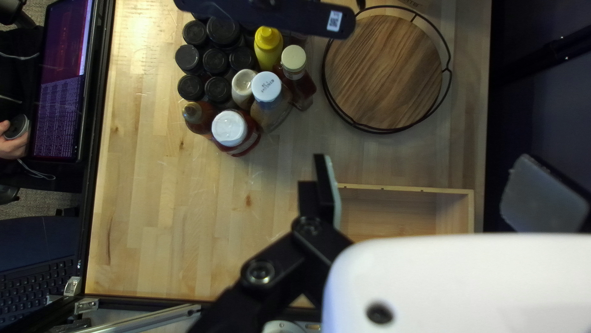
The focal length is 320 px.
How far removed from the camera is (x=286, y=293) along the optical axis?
109mm

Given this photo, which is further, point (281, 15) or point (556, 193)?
point (281, 15)

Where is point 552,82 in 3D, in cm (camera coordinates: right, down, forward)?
(57.1, -17.1, 70.1)

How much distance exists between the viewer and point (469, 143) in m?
0.64

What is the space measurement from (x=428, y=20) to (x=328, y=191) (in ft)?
2.02

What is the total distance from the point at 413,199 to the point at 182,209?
452mm

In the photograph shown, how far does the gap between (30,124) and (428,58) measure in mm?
886

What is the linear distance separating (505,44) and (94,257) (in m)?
1.08

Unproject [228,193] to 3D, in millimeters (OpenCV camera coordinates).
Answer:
(-120, 63, 639)

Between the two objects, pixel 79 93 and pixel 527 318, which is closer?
pixel 527 318

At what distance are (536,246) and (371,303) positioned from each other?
49mm

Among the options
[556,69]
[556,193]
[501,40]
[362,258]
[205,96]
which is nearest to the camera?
[362,258]

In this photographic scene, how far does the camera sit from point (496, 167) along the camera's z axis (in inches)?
32.74

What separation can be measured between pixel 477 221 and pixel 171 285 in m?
0.61

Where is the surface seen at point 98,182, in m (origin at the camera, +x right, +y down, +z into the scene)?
(-0.380, 0.043, 0.642)

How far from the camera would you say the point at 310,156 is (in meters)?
0.64

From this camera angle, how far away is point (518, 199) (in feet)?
0.48

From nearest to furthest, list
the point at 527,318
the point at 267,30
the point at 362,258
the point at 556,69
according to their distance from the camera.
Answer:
the point at 527,318
the point at 362,258
the point at 267,30
the point at 556,69

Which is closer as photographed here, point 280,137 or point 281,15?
point 281,15

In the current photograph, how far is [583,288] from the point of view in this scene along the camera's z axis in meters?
0.07

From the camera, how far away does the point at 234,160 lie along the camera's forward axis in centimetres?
64.2

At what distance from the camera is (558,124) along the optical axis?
2.204 ft

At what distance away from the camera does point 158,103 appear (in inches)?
25.60
